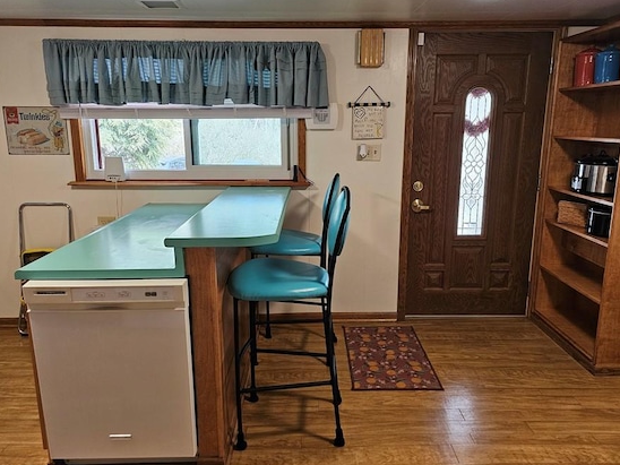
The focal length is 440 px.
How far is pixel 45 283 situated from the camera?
1660 mm

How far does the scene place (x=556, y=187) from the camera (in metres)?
3.09

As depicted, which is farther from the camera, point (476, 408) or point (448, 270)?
point (448, 270)

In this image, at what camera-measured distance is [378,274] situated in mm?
3325

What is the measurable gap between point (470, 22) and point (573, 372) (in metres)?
2.29

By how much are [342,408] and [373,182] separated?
1530mm

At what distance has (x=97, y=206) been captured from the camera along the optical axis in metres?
3.13

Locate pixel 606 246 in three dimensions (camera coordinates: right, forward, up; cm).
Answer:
(168, 254, -8)

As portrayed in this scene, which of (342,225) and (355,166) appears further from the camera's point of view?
(355,166)

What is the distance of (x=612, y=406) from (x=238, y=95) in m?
2.77

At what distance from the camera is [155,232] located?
2280mm

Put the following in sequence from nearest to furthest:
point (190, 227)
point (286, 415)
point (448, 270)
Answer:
point (190, 227) → point (286, 415) → point (448, 270)

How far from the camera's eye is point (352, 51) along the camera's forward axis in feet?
9.64

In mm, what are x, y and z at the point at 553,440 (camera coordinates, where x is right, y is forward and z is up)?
(1145, 2130, -976)

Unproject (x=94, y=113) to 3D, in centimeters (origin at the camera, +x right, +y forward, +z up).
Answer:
(-144, 293, 79)

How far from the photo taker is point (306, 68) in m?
2.84

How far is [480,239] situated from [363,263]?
35.1 inches

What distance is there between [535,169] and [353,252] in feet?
4.73

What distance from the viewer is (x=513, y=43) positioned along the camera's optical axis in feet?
9.83

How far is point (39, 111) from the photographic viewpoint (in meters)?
2.95

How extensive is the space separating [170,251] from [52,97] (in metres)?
1.68

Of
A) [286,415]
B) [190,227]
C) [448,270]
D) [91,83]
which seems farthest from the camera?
[448,270]

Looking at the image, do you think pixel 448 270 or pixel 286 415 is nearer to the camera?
pixel 286 415
